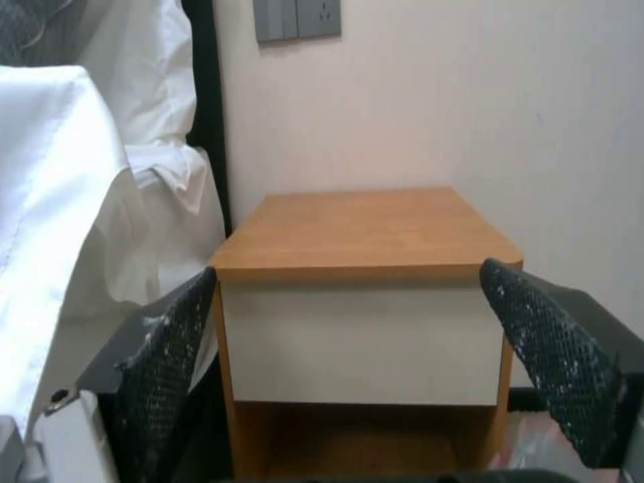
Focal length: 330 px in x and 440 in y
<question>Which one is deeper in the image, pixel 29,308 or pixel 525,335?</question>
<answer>Pixel 29,308.</answer>
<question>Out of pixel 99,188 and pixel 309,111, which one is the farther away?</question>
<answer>Pixel 309,111.</answer>
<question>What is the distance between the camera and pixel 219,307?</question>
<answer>17.6 in.</answer>
